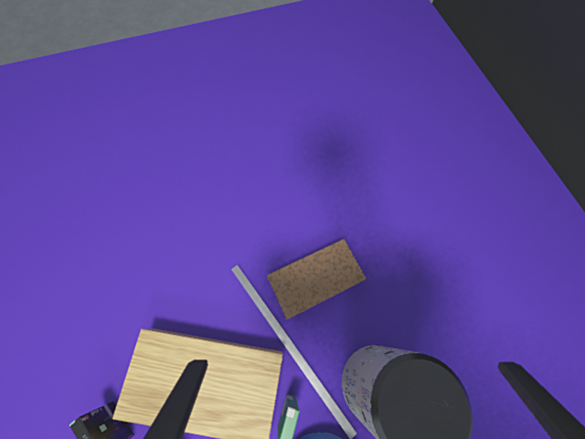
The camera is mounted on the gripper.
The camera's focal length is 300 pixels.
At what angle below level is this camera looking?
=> about 70 degrees
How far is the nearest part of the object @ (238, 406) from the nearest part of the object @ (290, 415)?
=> about 0.7 centimetres
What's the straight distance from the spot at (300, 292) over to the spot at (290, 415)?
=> about 11.2 centimetres
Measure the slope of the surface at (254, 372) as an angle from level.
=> about 0 degrees
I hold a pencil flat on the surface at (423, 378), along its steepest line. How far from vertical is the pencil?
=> about 90 degrees
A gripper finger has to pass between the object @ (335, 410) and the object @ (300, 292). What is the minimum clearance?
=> about 0.9 centimetres
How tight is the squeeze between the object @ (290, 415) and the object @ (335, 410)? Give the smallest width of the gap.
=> about 2.0 centimetres
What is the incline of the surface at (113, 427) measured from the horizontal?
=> about 90 degrees
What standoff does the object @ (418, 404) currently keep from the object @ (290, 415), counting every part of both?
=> about 4.8 centimetres
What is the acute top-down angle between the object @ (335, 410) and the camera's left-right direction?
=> about 53 degrees
